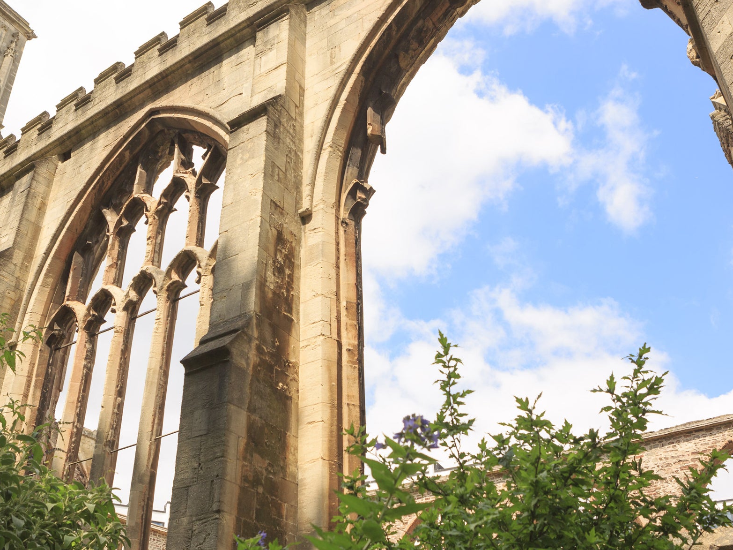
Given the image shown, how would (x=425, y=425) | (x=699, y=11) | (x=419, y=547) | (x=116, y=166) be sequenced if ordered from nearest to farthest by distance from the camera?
1. (x=425, y=425)
2. (x=419, y=547)
3. (x=699, y=11)
4. (x=116, y=166)

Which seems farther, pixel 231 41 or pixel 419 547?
pixel 231 41

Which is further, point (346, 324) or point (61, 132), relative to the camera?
point (61, 132)

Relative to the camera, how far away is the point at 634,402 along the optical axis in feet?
9.01

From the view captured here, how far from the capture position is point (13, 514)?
2.31 m

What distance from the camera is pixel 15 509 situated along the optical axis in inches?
91.4

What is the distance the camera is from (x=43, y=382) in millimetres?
9063

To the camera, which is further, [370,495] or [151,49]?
[151,49]

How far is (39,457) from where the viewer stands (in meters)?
3.10

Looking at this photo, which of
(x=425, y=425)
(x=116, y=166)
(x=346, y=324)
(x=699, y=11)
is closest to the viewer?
(x=425, y=425)

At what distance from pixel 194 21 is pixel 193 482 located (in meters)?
6.52

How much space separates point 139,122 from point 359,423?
548cm

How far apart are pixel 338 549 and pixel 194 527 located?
375 cm

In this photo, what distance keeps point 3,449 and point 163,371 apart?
461 cm

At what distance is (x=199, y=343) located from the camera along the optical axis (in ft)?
19.2

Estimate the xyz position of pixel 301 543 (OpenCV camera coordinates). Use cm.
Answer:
(-45, 186, 519)

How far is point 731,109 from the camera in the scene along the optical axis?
388 cm

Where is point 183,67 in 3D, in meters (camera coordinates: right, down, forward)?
(-2.22, -2.51, 9.23)

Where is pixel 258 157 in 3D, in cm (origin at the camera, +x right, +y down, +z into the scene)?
(-97, -105, 678)

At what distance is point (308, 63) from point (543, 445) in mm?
6145

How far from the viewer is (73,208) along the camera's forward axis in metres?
9.72

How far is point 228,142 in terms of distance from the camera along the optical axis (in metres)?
7.47

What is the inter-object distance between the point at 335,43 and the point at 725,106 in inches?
157
